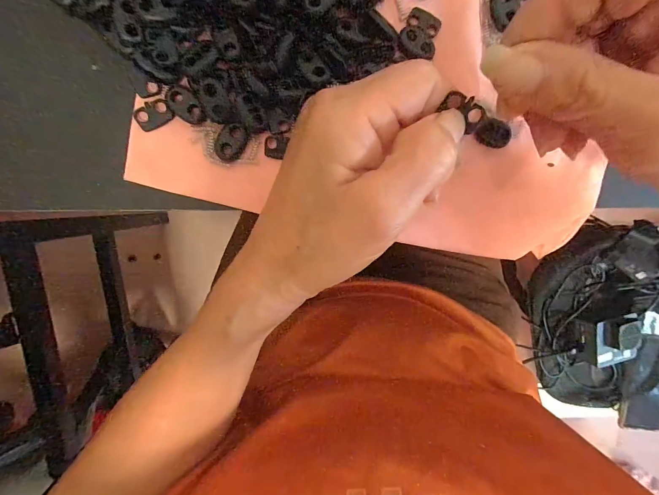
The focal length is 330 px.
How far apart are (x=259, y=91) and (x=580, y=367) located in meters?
0.646

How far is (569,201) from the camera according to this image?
19.7 centimetres

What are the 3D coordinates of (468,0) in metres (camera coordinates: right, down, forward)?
(0.074, -0.132, 0.179)

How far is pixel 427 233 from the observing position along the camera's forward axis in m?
0.201

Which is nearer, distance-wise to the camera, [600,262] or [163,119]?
[163,119]

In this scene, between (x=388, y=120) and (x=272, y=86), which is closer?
(x=388, y=120)

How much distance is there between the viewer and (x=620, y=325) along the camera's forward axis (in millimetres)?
485

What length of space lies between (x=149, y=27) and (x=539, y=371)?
2.122 ft

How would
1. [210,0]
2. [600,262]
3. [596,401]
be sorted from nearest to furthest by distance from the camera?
[210,0]
[600,262]
[596,401]

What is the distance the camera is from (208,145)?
0.595 feet

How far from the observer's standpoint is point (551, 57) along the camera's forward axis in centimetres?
11.3

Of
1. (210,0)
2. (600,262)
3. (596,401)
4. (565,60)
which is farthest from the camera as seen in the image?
(596,401)

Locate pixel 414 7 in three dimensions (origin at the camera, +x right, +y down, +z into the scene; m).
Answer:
(0.046, -0.130, 0.180)

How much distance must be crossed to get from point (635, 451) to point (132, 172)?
1612 mm

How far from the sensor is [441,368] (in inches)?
11.02

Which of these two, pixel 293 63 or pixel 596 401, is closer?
pixel 293 63

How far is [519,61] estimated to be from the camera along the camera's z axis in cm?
11.7

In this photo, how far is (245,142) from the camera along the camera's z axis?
7.14 inches

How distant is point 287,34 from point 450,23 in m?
0.089

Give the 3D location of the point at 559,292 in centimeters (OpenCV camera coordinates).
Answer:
(35.4, 6.9, 51.5)

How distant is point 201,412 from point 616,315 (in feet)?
1.886

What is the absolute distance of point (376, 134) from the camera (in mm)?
122

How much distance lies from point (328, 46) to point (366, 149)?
0.086 meters
